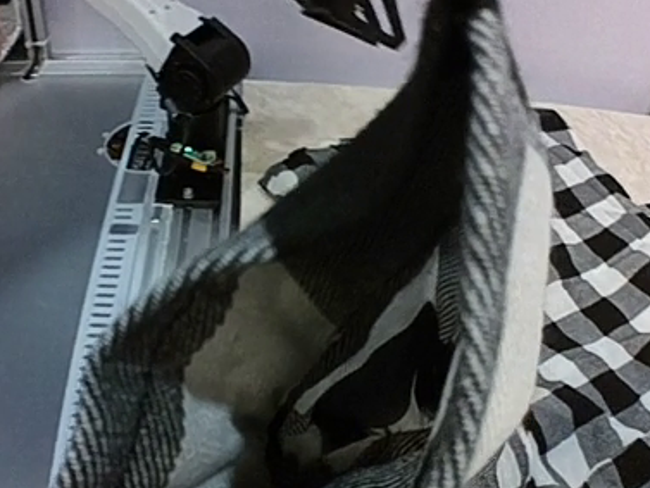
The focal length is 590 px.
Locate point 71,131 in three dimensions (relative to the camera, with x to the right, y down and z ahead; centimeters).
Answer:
(-30.5, -13.4, 65.6)

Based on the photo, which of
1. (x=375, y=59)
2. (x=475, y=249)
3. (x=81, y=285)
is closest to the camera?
(x=475, y=249)

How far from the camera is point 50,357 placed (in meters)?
0.455

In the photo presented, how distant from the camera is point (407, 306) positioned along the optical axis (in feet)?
0.267

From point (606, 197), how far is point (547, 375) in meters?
0.290

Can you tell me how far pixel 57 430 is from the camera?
0.412m

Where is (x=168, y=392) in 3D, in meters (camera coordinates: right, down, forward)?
(-0.019, 0.018, 0.069)

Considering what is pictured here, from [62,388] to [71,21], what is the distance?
0.544 metres

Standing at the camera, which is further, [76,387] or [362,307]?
[76,387]

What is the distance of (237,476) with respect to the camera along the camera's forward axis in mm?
80

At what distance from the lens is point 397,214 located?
0.069 metres

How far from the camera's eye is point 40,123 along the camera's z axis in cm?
66.0

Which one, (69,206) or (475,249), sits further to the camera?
(69,206)

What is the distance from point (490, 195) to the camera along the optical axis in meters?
0.057

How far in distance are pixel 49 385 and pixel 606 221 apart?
61.9 centimetres

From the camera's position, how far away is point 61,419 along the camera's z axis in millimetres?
419

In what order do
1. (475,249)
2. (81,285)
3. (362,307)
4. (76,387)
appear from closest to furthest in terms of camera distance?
1. (475,249)
2. (362,307)
3. (76,387)
4. (81,285)

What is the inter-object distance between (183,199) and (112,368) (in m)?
0.540

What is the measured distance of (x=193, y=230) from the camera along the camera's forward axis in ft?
1.884

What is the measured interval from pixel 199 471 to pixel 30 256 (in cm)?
52.5

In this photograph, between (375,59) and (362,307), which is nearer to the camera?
(362,307)

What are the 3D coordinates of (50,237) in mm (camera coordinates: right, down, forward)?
(-273, -5, 543)
